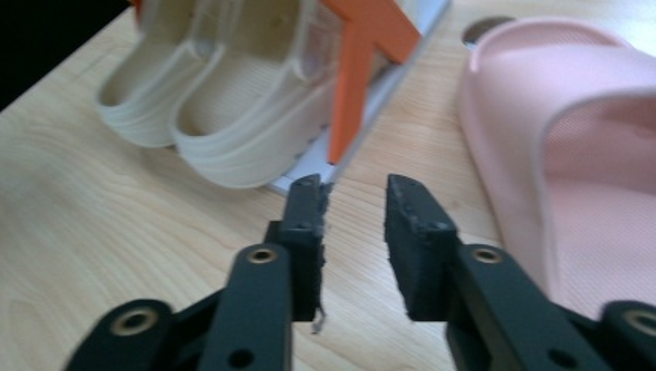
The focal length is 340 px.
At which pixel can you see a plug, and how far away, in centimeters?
no plug visible
